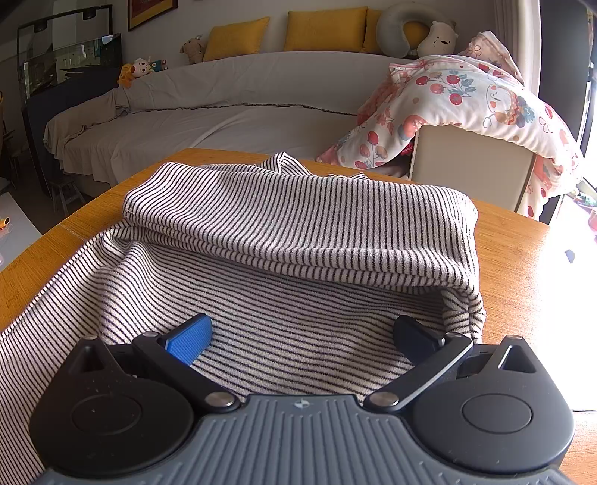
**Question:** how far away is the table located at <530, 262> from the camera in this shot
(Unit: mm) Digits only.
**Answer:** 204

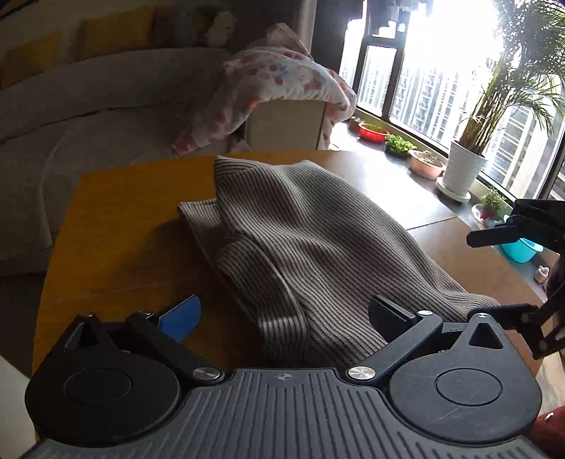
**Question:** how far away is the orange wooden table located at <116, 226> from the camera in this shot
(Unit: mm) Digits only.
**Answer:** 251

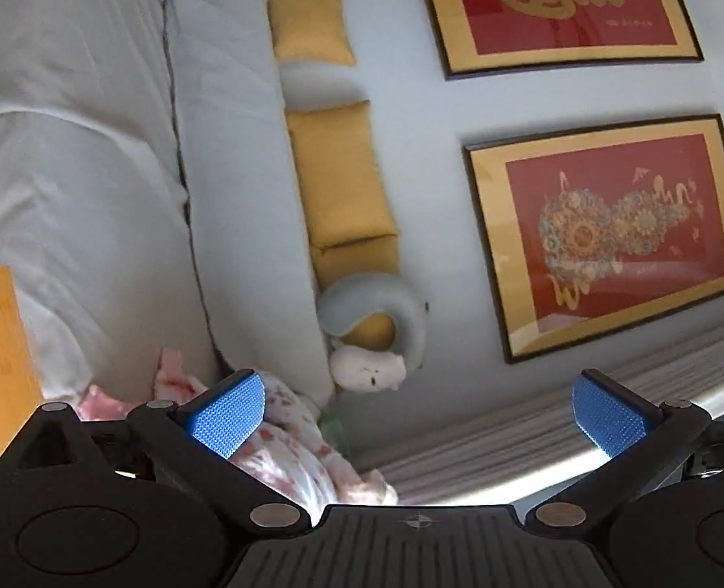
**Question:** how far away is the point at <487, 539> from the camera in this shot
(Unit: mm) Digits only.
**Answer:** 58

